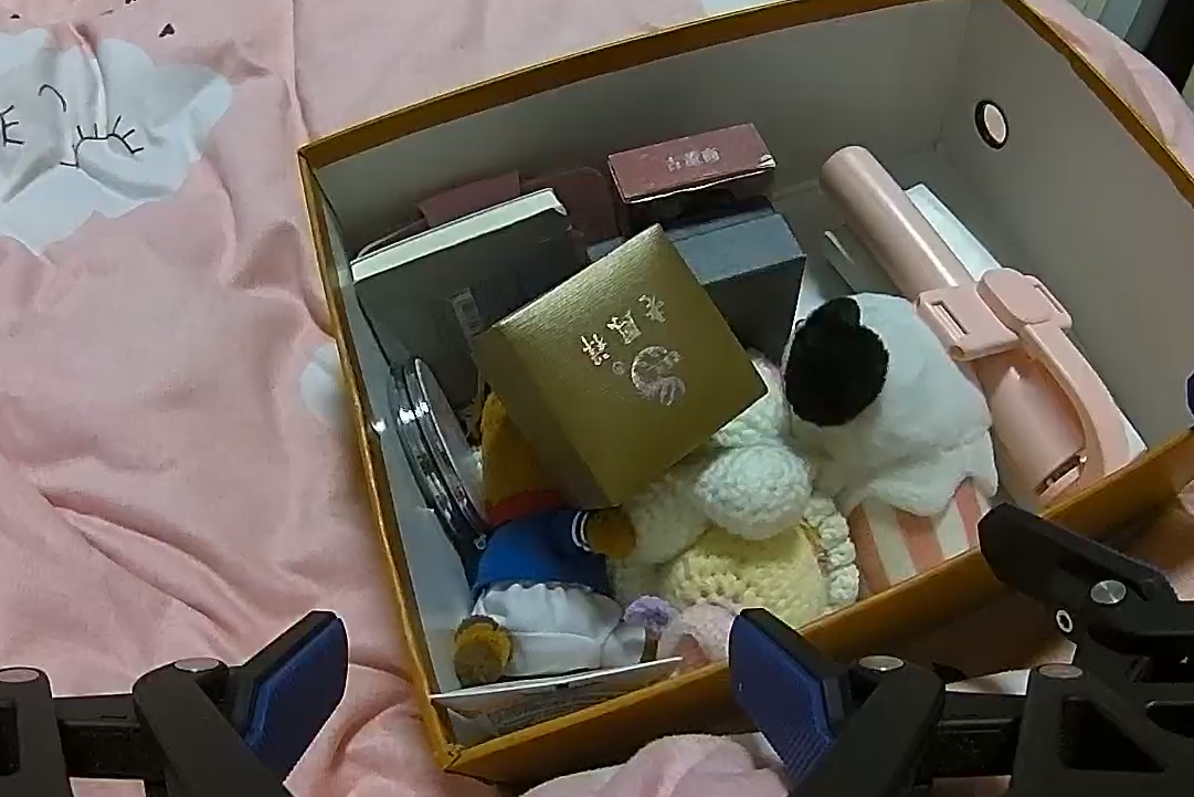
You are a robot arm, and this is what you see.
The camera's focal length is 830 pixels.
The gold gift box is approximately 0.065 m in width.
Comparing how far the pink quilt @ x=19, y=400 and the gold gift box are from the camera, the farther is the pink quilt.
